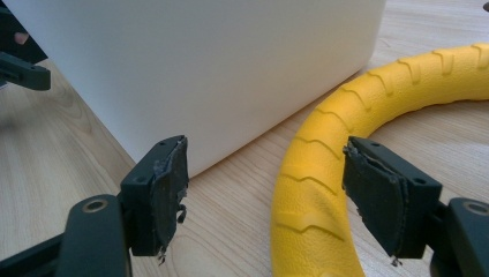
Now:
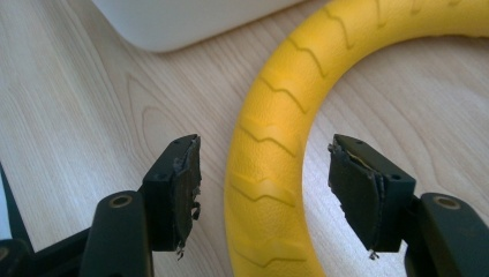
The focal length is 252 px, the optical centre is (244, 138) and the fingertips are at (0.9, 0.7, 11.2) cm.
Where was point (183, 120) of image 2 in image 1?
[214, 241]
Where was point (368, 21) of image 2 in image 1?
[378, 91]
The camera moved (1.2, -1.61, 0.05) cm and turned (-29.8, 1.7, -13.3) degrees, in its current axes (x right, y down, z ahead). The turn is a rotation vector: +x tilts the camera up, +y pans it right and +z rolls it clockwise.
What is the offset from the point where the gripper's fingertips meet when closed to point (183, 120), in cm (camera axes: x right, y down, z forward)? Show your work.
Match in image 1: (214, 241)
Lens distortion: small
Without the rotation = (214, 241) rotated by (29.8, -1.7, 13.3) degrees = (202, 96)
Shift in y = 96 - 120 = -24 px
Pixels from centre = 96 - 138 = -42 px
Depth = (focal length × move down - pixels from centre × move ahead) / shift = (252 × (-1.61) - (-42) × 0.05) / (-24) = (-405.72 - (-2.1)) / (-24) = -403.62 / (-24) = 16.8 cm
Right of the camera = (x - centre x) × depth / focal length = (183 - 244) × 16.8 / 252 = -4.1 cm
Down from the camera = (y - centre y) × depth / focal length = (120 - 138) × 16.8 / 252 = -1.2 cm
From the fingertips = (right, down, depth) - fingertips = (-4.1, -1.2, 16.8) - (0.9, 0.7, 11.2) = (-5.0, -1.9, 5.6) cm
Between the fingers? no
